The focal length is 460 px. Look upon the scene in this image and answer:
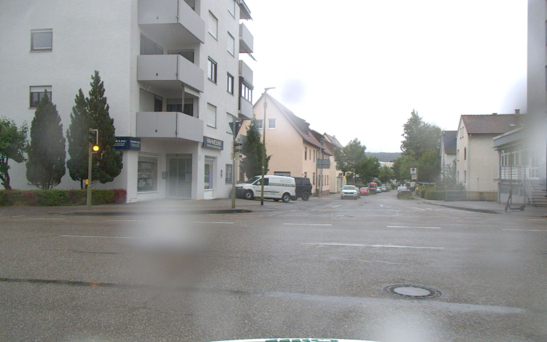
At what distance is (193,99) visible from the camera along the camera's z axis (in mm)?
26736

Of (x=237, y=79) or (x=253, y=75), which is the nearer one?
(x=237, y=79)

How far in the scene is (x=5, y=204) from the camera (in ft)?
63.4

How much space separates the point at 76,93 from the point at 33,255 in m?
16.2

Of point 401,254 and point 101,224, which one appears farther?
point 101,224

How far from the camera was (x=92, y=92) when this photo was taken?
900 inches

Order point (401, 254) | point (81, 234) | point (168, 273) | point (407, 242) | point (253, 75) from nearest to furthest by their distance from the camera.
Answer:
point (168, 273), point (401, 254), point (407, 242), point (81, 234), point (253, 75)

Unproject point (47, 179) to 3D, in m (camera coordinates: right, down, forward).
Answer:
(-10.03, 0.48, 20.01)

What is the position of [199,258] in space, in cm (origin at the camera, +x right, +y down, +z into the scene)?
(-140, 154, 820)

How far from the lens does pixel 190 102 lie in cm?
2673

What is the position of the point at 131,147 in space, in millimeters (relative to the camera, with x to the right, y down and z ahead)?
(-7147, -971, 22386)

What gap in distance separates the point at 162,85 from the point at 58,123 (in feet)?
20.9

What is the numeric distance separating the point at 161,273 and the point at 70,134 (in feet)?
52.4

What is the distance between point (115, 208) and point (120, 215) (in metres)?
2.35

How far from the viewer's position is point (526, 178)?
32.5 meters

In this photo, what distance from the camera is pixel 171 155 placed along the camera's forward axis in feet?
88.8

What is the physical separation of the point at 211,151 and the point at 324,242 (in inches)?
787

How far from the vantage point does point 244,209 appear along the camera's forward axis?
20.9 metres

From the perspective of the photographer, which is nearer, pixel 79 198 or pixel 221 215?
pixel 221 215

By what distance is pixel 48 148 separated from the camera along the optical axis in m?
19.6

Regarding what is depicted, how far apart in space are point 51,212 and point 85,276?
12.2m

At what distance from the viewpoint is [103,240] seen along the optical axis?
414 inches

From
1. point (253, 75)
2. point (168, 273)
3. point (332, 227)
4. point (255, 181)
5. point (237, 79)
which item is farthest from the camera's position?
point (253, 75)
